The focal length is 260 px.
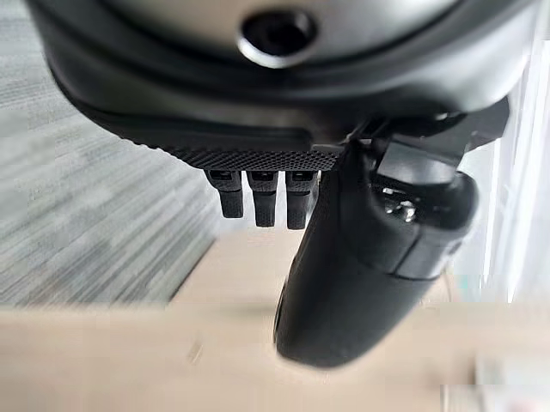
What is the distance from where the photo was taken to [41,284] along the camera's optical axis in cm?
56.1

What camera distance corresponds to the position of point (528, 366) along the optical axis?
159mm

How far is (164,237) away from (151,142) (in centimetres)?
89.7

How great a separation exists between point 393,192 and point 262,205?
115 mm

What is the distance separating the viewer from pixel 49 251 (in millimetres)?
583

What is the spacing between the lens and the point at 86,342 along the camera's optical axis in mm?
189

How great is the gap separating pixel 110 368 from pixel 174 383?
55mm

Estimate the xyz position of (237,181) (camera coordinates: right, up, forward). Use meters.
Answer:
(-0.029, 0.020, 0.148)

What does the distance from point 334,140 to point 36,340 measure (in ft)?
0.93

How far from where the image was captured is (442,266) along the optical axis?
0.05 meters

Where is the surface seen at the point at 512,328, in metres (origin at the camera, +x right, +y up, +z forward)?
(0.150, -0.075, 0.175)

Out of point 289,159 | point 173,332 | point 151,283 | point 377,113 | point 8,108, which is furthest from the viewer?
point 151,283

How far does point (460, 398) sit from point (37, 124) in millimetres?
869

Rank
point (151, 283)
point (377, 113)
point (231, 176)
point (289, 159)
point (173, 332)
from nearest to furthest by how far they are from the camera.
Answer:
point (377, 113)
point (289, 159)
point (231, 176)
point (173, 332)
point (151, 283)

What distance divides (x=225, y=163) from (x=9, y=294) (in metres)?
0.70

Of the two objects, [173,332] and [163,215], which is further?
[163,215]

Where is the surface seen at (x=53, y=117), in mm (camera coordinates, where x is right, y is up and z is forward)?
(-571, 241, 629)

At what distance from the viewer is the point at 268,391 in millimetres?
134

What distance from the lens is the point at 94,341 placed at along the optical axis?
0.19m

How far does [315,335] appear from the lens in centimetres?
6.8

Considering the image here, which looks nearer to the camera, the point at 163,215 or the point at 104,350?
the point at 104,350

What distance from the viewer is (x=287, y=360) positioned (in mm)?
83

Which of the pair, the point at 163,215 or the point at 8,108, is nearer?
the point at 8,108
